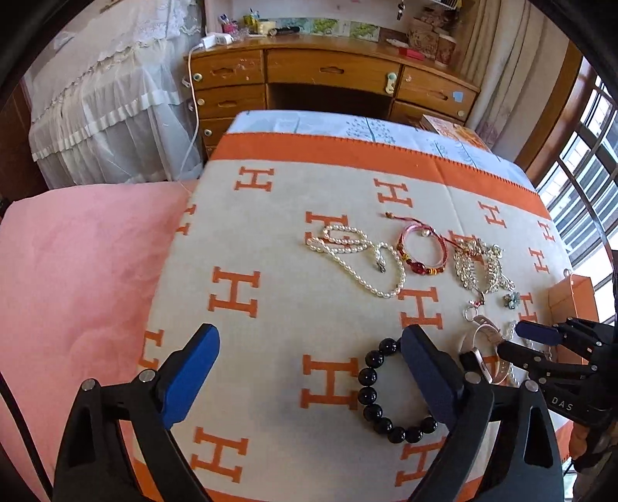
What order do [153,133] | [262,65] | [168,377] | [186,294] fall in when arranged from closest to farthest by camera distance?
[168,377] < [186,294] < [262,65] < [153,133]

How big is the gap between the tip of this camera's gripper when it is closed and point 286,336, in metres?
0.068

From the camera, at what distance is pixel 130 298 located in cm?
32.7

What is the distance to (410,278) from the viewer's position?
22.1 centimetres

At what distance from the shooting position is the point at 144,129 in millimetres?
771

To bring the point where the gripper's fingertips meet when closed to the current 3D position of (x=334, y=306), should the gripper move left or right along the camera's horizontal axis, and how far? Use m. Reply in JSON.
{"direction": "right", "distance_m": 0.024}

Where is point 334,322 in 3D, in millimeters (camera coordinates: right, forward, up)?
(23, 198, -51)

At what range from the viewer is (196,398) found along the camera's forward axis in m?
0.159

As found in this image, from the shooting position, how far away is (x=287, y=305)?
204 mm

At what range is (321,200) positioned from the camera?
264 mm

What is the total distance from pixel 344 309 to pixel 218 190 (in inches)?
8.00

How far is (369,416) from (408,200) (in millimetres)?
246

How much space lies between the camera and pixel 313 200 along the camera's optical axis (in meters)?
0.265

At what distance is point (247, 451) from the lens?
140mm

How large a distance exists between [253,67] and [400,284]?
921 mm

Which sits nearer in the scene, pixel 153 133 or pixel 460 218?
pixel 460 218

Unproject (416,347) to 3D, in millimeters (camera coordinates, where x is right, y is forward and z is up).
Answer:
(49, 93, -38)

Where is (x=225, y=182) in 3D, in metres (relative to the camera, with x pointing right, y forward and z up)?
(-0.103, 0.276, 0.100)

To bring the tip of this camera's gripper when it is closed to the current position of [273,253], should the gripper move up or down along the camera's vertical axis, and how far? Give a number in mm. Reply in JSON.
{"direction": "up", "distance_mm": 43}

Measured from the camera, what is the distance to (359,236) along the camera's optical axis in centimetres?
24.3

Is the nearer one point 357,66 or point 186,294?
point 186,294

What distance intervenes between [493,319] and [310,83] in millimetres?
925

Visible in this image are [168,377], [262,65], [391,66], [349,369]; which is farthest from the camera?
[262,65]

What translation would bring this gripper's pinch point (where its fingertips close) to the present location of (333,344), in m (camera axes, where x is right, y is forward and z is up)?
(0.022, 0.058, -0.034)

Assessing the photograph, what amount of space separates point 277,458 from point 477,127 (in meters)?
1.194

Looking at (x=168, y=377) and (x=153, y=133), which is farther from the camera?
(x=153, y=133)

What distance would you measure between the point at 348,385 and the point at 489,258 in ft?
0.765
